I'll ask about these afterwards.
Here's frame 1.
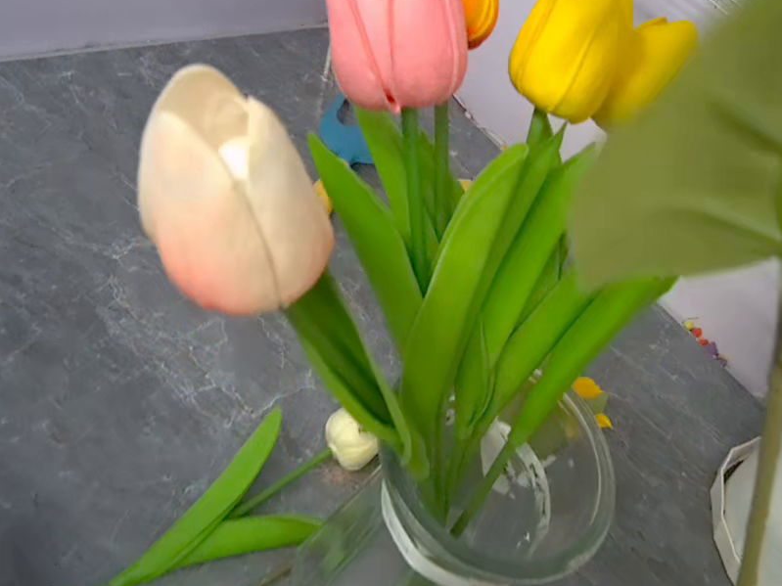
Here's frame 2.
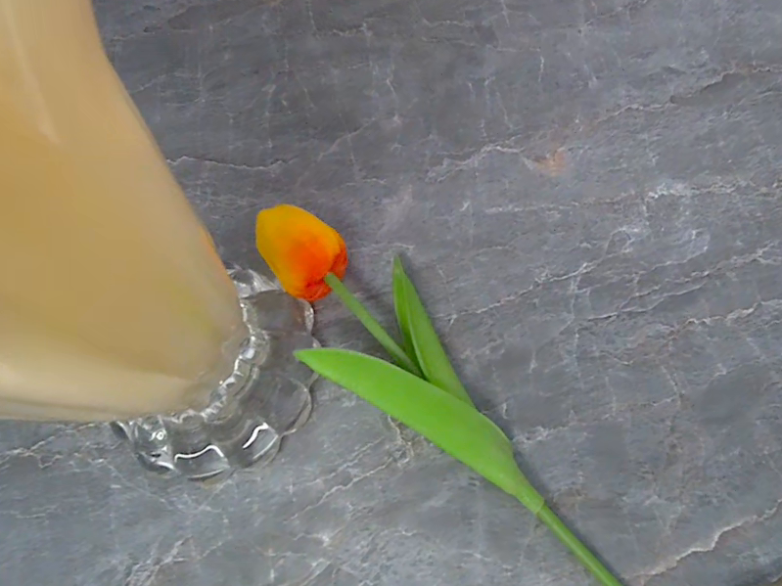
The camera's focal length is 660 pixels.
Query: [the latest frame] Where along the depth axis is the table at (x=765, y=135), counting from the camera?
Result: About 12.6 in.
